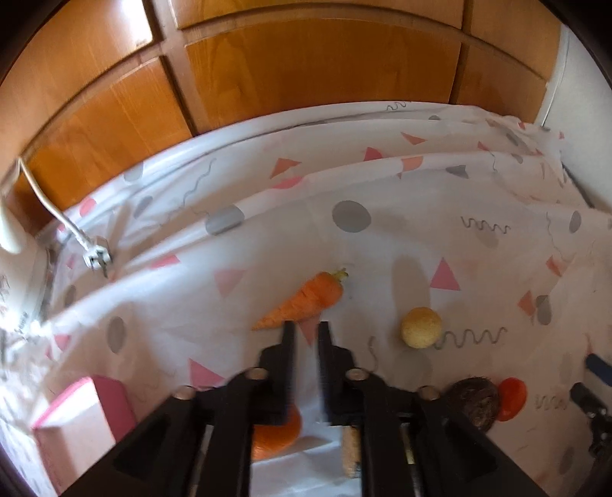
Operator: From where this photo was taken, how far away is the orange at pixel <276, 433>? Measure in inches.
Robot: 3.5 inches.
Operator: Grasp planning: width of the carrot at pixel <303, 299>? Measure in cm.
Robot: 1.9 centimeters.
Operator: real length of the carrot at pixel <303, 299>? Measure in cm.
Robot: 6.2 centimeters.
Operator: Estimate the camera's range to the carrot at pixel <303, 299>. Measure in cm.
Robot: 14.3 centimeters.
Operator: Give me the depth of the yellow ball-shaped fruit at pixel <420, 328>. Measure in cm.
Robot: 12.2 centimeters.
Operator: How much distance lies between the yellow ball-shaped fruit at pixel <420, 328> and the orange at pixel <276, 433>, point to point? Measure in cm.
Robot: 9.6 centimeters.
